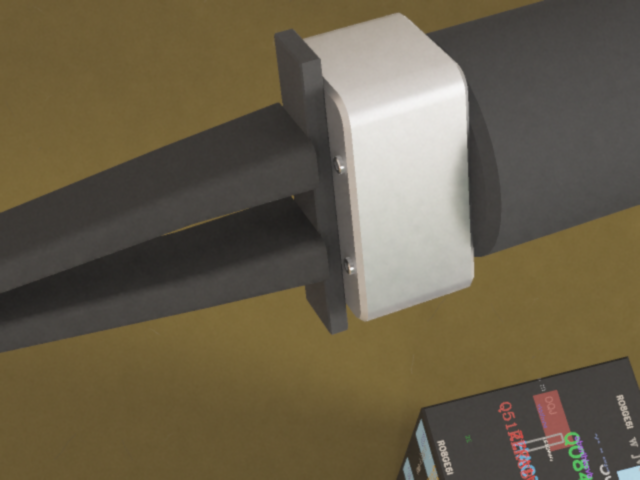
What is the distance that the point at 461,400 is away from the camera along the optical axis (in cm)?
42.7

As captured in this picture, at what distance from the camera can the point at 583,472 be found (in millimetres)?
420

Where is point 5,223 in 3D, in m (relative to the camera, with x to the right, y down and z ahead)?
(-0.083, -0.004, 0.375)

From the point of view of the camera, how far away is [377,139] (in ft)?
1.224

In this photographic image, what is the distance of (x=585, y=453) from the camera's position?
422mm

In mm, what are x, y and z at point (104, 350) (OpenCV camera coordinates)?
(-87, 44, 571)

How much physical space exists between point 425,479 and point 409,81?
0.473 ft

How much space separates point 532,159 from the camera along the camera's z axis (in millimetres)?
386

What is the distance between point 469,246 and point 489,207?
1.9cm

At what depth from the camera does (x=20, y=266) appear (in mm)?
364

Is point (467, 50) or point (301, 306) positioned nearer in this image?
point (467, 50)

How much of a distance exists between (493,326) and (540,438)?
15.5 centimetres

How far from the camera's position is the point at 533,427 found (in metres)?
0.425

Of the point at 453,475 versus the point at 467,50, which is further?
the point at 453,475

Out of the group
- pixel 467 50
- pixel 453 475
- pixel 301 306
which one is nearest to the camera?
pixel 467 50

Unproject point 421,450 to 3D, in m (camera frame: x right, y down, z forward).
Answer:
(0.032, 0.067, 0.448)

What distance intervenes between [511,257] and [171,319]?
0.467 feet

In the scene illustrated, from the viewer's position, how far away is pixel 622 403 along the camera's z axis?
42.8 cm

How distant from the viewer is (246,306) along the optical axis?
1.897 ft

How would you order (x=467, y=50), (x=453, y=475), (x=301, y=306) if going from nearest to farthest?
(x=467, y=50) < (x=453, y=475) < (x=301, y=306)

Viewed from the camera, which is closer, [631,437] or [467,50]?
[467,50]

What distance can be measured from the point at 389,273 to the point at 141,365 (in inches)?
7.74

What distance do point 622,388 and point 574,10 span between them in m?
0.115
